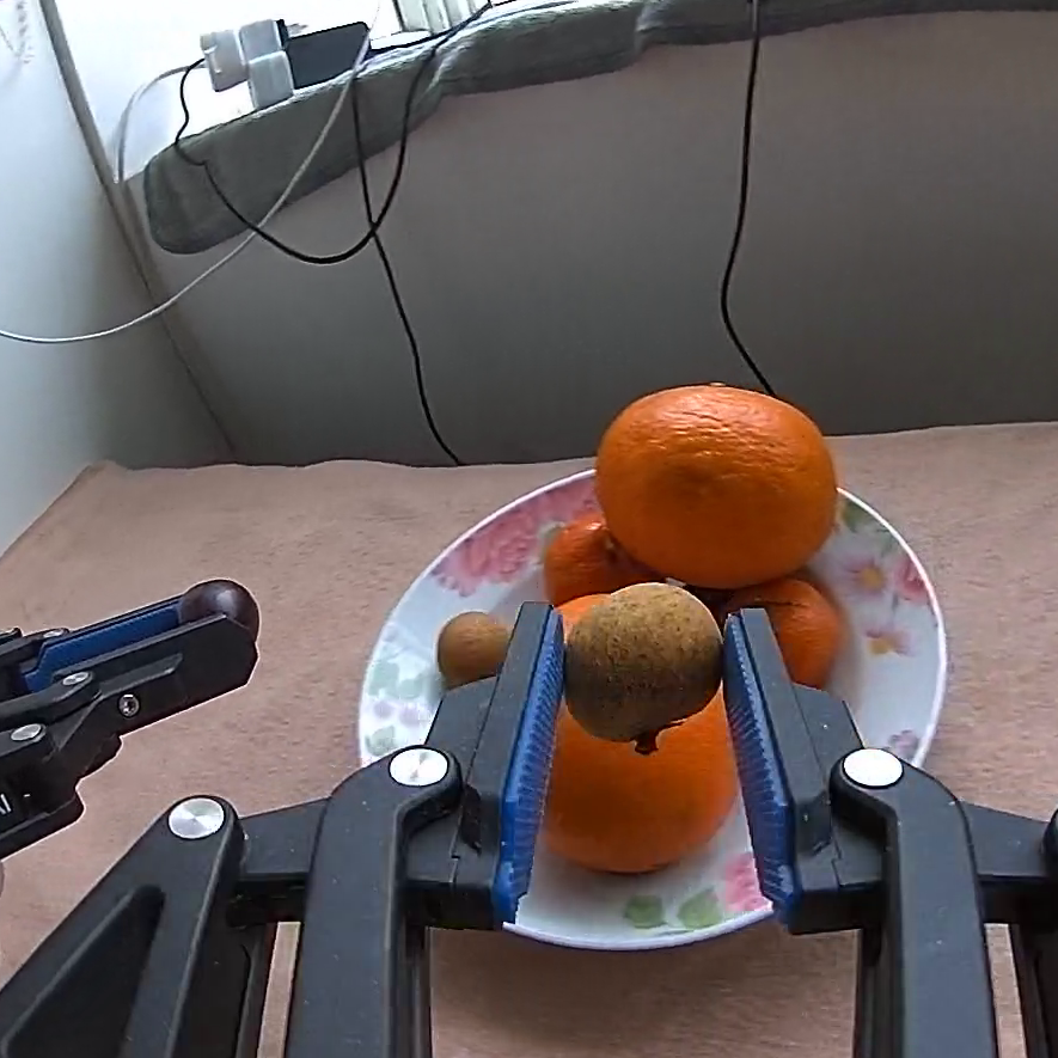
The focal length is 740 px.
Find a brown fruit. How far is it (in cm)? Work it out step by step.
Location: (646, 649)
Opposite edges: (571, 716), (708, 611)
Apparent size = √((708 - 571)² + (716 - 611)²) = 173 px
Actual size ≈ 2.9 cm
Depth = focal length · actual size / apparent size = 740 · 2.9 / 173 = 12.4 cm
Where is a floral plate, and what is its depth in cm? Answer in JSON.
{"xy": [892, 666], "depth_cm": 19.2}
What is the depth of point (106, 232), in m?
0.487
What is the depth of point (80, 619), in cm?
32.4
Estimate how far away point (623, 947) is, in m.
0.139
